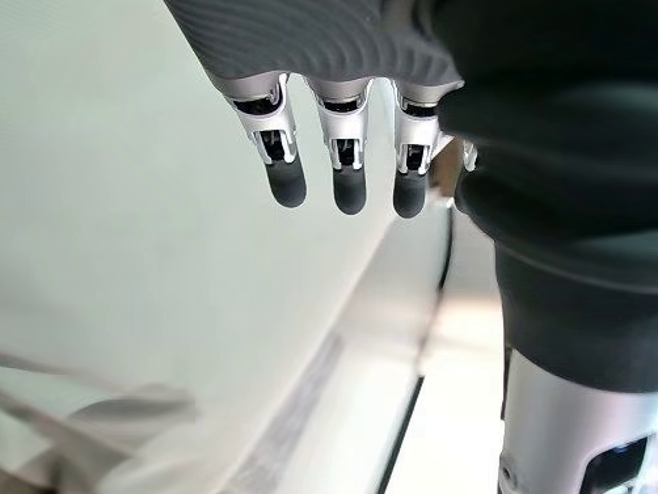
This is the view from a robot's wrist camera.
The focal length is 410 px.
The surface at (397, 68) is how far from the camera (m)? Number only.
0.085

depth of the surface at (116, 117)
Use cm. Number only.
29.6

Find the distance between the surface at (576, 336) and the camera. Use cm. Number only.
5.3

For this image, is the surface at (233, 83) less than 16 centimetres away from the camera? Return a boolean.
true

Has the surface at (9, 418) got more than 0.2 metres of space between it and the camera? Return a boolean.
true

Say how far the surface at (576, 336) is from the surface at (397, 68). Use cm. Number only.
6.1

